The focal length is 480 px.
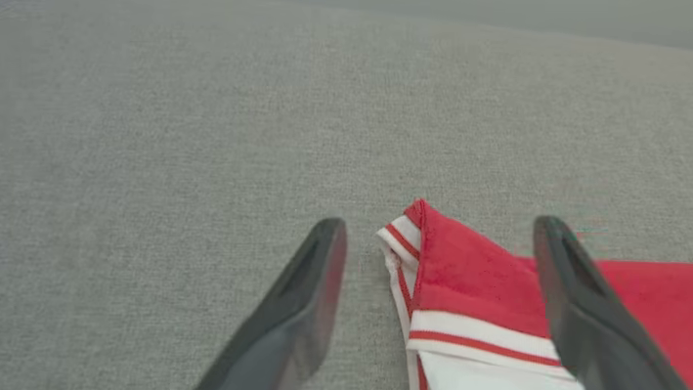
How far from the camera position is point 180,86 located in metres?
0.328

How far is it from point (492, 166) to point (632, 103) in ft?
0.502

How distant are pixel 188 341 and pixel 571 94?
306 mm

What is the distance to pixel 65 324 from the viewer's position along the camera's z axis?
0.221 meters

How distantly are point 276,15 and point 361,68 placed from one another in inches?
4.18

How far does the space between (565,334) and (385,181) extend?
201 mm

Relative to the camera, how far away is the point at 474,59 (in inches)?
14.71

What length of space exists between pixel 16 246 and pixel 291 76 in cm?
18.5

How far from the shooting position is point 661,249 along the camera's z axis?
0.249 m

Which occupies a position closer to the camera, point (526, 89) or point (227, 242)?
point (227, 242)

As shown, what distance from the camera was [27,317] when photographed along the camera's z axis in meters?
0.223

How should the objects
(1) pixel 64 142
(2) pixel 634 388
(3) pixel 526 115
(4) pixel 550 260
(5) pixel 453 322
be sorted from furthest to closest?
(3) pixel 526 115 > (1) pixel 64 142 > (5) pixel 453 322 > (4) pixel 550 260 > (2) pixel 634 388

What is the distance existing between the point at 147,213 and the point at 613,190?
0.877 feet

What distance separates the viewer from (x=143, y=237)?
0.250m

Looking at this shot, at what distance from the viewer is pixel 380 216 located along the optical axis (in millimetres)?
259

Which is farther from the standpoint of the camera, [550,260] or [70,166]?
[70,166]

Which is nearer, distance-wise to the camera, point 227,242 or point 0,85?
point 227,242

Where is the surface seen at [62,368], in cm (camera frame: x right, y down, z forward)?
(-11.5, 7.1, 20.9)

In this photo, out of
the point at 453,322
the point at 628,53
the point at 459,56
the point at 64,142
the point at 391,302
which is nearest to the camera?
the point at 453,322

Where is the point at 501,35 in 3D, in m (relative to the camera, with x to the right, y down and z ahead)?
(0.138, -0.143, 0.409)

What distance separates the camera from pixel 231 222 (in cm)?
25.6

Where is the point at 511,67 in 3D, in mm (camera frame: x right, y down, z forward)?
(131, -102, 366)

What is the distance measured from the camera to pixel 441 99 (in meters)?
0.330
